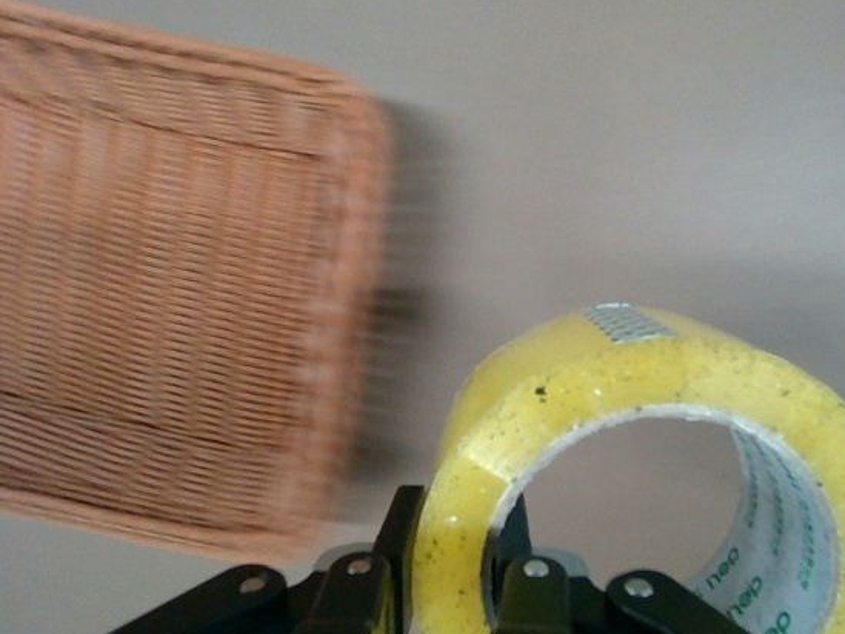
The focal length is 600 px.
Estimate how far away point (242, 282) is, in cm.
33.6
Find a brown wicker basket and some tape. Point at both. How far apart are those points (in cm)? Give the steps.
Brown wicker basket: at (193, 188), depth ≈ 32.9 cm
Tape: at (808, 570), depth ≈ 13.9 cm
Difference across the image ≈ 27.6 cm
Depth difference = 32.9 − 13.9 = 19.0 cm
Total distance = √(difference across the image² + depth difference²) = √(27.6² + 19.0²) = 33.5 cm
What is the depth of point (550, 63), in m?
0.32
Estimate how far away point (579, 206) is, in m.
0.33
